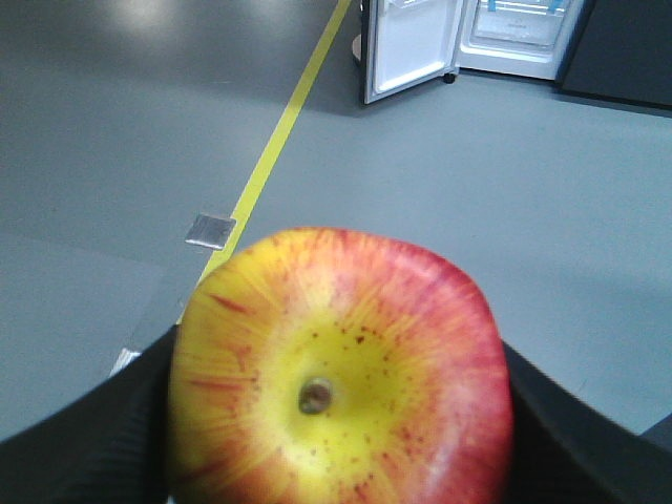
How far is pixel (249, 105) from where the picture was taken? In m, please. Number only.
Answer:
1.89
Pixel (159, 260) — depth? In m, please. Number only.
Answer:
1.47
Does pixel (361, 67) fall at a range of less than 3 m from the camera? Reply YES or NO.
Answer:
YES.
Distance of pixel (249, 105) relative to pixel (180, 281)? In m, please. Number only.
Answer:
0.77
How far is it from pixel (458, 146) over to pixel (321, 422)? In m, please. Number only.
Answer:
1.72
